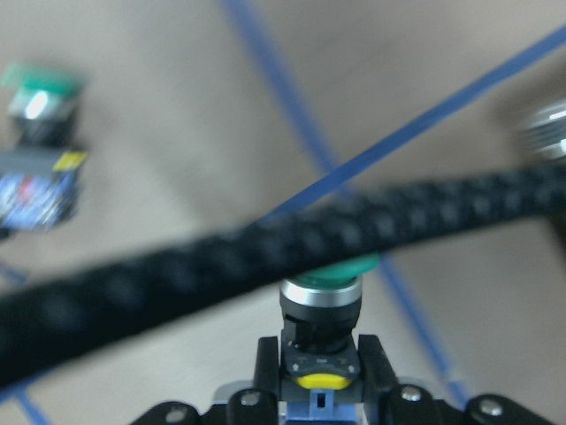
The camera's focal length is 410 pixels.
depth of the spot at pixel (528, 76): 24.5 cm
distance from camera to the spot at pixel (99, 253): 25.4 cm
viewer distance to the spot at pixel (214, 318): 26.1 cm
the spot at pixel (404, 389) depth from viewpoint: 11.4 cm
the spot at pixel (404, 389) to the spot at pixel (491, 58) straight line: 21.1 cm
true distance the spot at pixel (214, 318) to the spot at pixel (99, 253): 8.2 cm
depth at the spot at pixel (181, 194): 25.0 cm
